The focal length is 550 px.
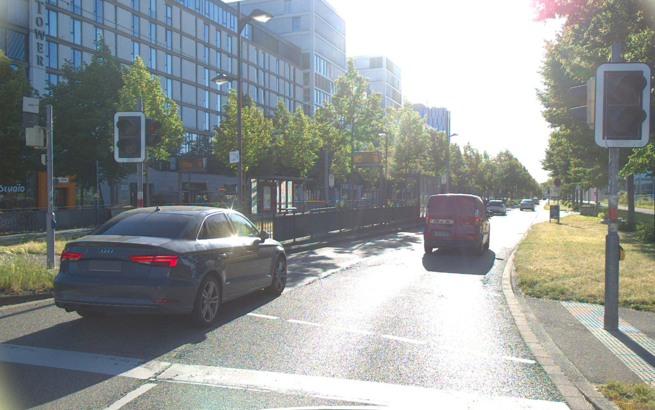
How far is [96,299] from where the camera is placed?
17.9ft

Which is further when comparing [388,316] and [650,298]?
[650,298]

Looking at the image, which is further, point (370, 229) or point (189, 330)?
point (370, 229)

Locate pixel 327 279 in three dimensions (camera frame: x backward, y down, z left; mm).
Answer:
(-11046, 1481, 105)

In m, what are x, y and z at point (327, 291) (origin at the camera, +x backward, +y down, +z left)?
(-9.52, 1.47, 0.09)

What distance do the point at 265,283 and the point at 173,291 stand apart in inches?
118

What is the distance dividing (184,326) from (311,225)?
13.3 m

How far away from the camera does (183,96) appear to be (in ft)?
236

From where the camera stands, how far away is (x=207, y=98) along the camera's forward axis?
77.7 metres

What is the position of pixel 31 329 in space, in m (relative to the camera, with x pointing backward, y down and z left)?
(-6.27, 1.38, 3.43)

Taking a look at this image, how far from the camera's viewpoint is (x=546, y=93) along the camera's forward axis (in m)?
29.0

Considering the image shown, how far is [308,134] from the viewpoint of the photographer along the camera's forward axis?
47.5 metres

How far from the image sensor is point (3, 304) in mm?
7465

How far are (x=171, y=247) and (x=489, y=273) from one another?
8373 mm

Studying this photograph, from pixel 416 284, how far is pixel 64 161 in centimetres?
3675

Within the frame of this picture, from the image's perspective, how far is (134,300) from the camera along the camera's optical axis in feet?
17.6

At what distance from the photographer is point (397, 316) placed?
24.7 ft

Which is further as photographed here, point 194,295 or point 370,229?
point 370,229

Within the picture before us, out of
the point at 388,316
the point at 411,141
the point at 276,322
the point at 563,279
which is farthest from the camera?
the point at 411,141

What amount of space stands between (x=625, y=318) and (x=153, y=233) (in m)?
6.35

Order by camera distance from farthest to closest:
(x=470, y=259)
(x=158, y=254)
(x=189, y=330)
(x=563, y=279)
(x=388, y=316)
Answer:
(x=470, y=259) > (x=563, y=279) > (x=388, y=316) > (x=189, y=330) > (x=158, y=254)

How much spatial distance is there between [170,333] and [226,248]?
148 cm

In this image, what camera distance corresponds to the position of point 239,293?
7.56m
